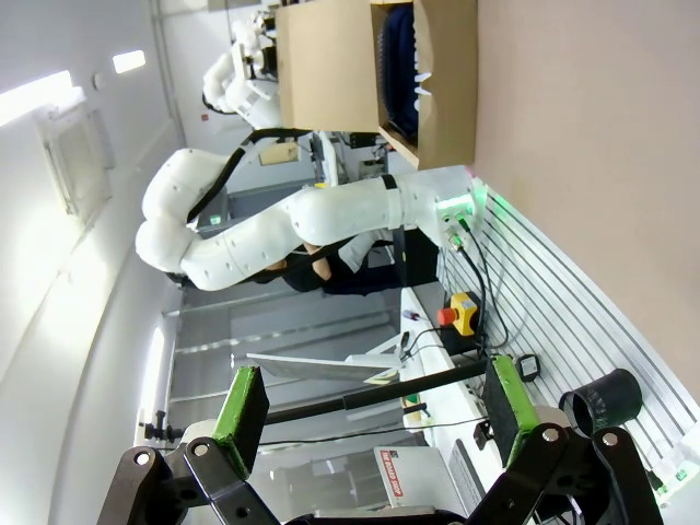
How far does the camera sit from the spot at <590, 442>? Reply in plain English.
8.8 cm.

How far into the scene is the spot at <465, 216>, counting from the camera? Reply in plain English.
Its depth is about 83.3 cm.

Find the depth of the spot at <53, 182>. Reply in plain English.
About 207.7 cm from the camera.

Order the spot at <439, 444> and the spot at <137, 287> by distance to the camera: which is closest? Reply in plain English.
the spot at <439, 444>

depth check: the spot at <366, 267> vs the spot at <629, 286>, which is farther
Reply in plain English.
The spot at <366, 267>.

Measure the spot at <439, 444> to the spot at <465, 216>, straight line. Reply in plain English.
I get 66.8 cm.

What's the distance between the spot at <366, 267> and the spot at <53, 182>? Reply in plain English.
245.5 cm or so.

